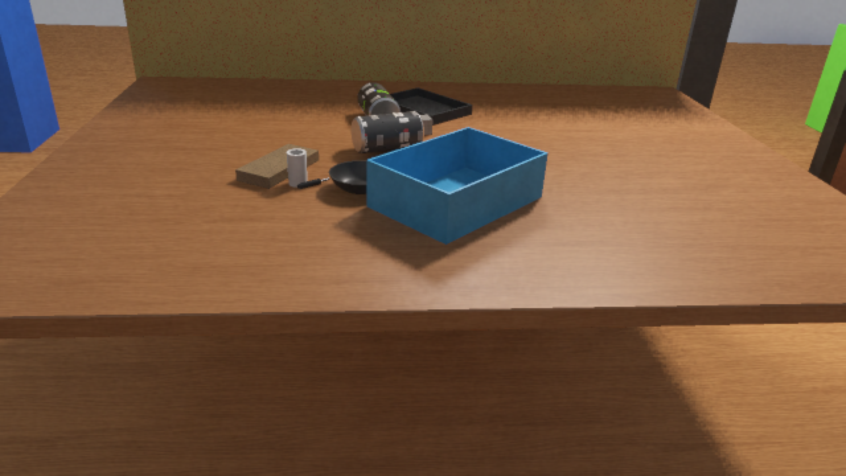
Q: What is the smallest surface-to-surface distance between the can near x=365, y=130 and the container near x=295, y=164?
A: 0.139 m
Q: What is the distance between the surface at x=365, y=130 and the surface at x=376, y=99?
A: 0.155 m
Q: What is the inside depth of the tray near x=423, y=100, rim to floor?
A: 0.018 m
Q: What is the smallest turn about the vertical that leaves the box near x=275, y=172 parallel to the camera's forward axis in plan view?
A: 24°
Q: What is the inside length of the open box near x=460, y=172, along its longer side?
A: 0.227 m
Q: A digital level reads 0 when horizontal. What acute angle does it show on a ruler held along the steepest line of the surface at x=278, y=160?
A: 0°
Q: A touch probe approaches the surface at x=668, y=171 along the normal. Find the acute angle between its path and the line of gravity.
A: 0°
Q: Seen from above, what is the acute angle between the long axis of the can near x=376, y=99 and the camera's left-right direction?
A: 74°
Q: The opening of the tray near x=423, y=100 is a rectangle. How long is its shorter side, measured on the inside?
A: 0.122 m
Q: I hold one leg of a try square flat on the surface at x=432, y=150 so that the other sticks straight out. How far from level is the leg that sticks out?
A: 0°
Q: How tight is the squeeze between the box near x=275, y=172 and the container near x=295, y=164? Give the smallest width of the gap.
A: 0.011 m
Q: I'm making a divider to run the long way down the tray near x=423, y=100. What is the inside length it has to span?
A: 0.162 m
